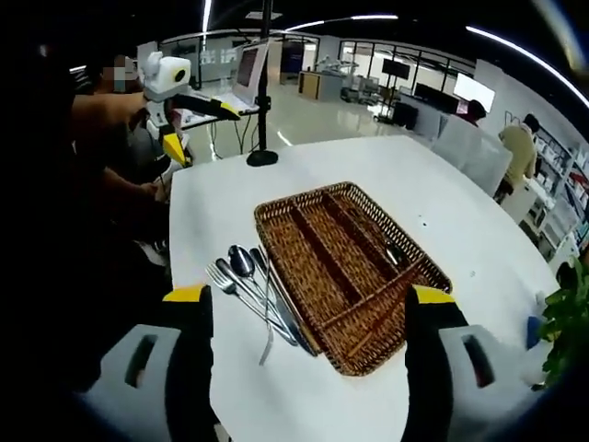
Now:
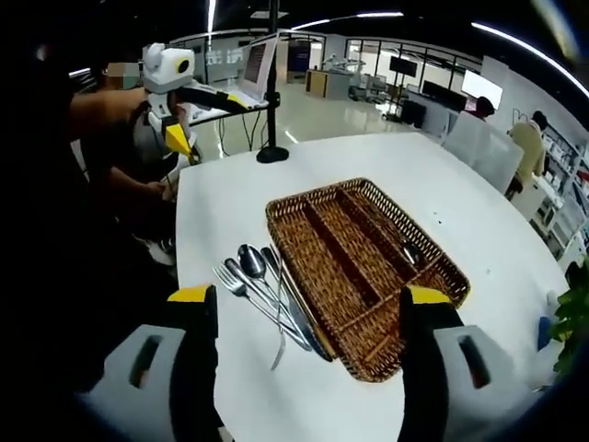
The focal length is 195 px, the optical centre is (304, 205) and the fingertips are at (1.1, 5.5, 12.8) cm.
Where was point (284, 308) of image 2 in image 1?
[271, 306]
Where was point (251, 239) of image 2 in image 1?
[241, 240]
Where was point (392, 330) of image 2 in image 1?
[374, 327]
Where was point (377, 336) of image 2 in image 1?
[360, 333]
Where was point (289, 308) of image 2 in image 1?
[276, 305]
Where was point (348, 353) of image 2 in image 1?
[330, 347]
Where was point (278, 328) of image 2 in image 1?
[266, 324]
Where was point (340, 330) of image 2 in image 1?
[324, 325]
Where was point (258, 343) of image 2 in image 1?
[247, 338]
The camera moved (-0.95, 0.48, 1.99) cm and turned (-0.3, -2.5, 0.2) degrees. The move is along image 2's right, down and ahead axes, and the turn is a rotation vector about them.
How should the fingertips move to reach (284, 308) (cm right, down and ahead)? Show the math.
In image 1: (271, 306)
Lens distortion: too large to triangulate
Estimated depth: about 26.6 cm
Right of the camera: about -3.2 cm
Down from the camera: about 15.8 cm
From the fingertips = (right, down, depth) - fingertips = (-3.2, 15.8, 26.6) - (1.1, 5.5, 12.8) = (-4.3, 10.3, 13.8) cm
Would closing now pinch that exact spot? no
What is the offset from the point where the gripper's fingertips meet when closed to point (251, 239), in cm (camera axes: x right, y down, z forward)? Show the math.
In image 1: (241, 240)
Lens distortion: small
Corrected for the turn = (241, 240) rotated by (0.3, 2.5, -0.2) degrees = (250, 239)
Disparity in x = 250 - 251 = -1 px, too small to triangulate
Estimated depth: about 36.1 cm
Right of the camera: about -10.2 cm
Down from the camera: about 6.6 cm
From the fingertips = (right, down, depth) - fingertips = (-10.2, 6.6, 36.1) - (1.1, 5.5, 12.8) = (-11.3, 1.1, 23.3) cm
Would closing now pinch that exact spot? no
